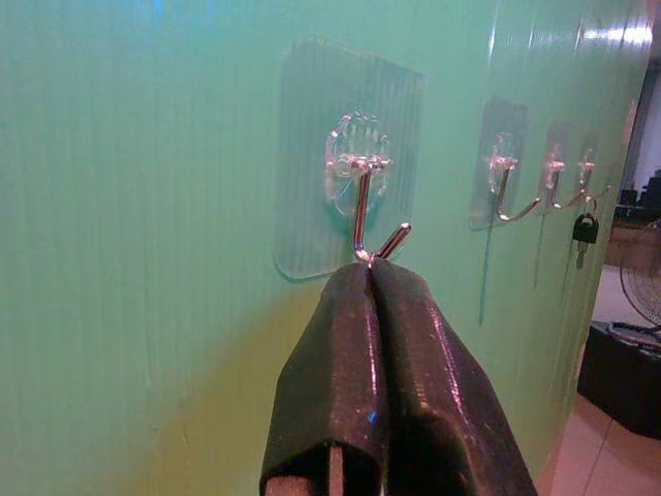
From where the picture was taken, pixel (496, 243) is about 23.8 cm away.
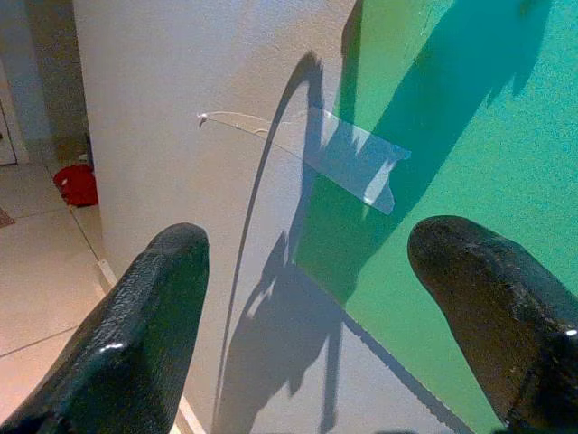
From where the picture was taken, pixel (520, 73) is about 15.0 cm away.
